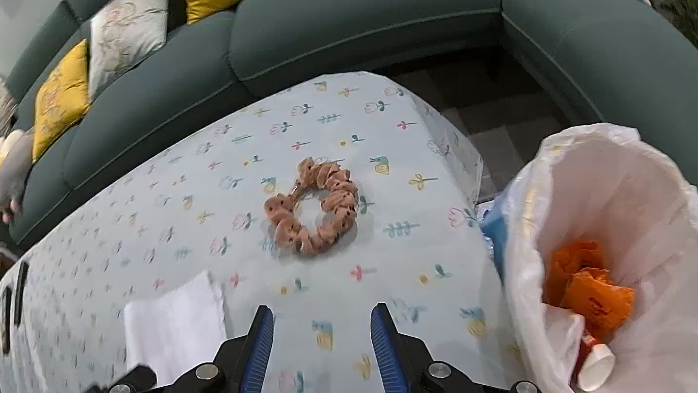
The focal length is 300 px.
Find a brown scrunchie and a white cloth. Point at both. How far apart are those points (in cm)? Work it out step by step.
Brown scrunchie: pixel (325, 175), depth ≈ 22.5 cm
White cloth: pixel (175, 331), depth ≈ 23.2 cm
Difference in the image plane ≈ 18.3 cm
Depth difference = 23.2 − 22.5 = 0.7 cm
Straight-line distance = √(difference in the image plane² + depth difference²) = √(18.3² + 0.7²) = 18.3 cm
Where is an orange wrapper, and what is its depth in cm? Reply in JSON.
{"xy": [579, 254], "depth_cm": 25.1}
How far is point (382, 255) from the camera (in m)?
0.201
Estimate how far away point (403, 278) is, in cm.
19.0
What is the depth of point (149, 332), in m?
0.231
